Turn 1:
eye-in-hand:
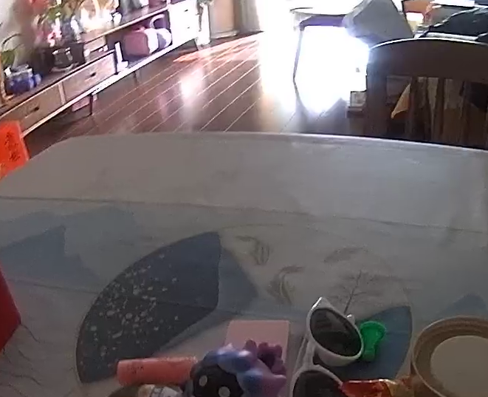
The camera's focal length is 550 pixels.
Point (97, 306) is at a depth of 42.3 cm.
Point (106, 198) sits 59.0 cm from the camera.
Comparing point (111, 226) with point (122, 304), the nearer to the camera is point (122, 304).
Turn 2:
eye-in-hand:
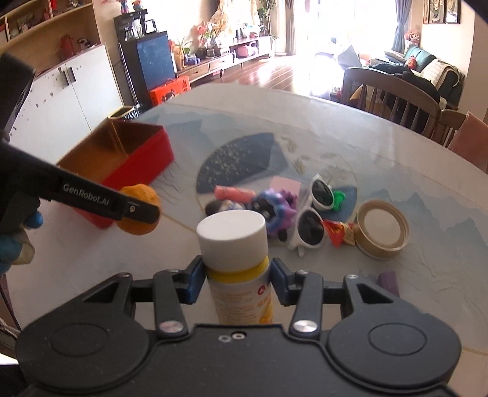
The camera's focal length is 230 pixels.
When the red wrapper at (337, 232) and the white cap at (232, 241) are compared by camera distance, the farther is the red wrapper.
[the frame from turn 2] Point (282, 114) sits 46.9 cm from the camera.
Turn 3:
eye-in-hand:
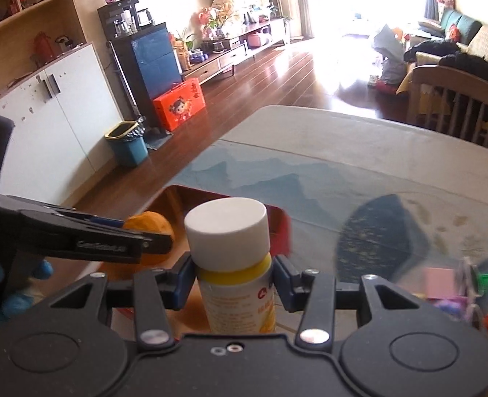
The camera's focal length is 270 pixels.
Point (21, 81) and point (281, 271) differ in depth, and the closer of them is point (281, 271).
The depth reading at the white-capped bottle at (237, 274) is 11.1 cm.
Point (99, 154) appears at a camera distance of 182.4 cm.
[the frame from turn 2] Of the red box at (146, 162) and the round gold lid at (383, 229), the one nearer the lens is the round gold lid.
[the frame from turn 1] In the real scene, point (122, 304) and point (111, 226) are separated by 13.2 cm, point to point.
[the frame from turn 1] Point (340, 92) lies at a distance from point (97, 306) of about 297.7 cm.
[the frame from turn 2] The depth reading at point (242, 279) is 11.2 cm.
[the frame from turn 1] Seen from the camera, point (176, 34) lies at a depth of 419.9 cm.
